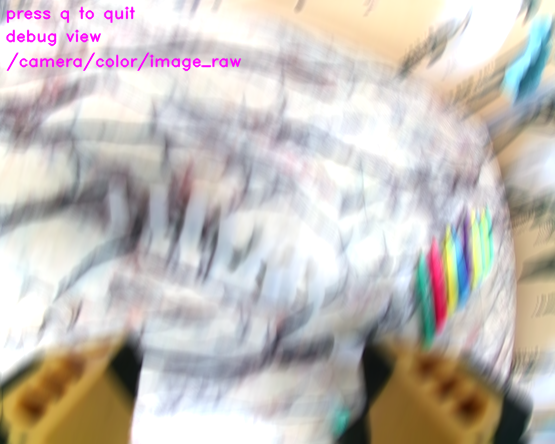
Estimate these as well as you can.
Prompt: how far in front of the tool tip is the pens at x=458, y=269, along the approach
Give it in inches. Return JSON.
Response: {"result_in": 7.6}

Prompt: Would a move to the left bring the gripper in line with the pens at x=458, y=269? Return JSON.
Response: {"result": false}

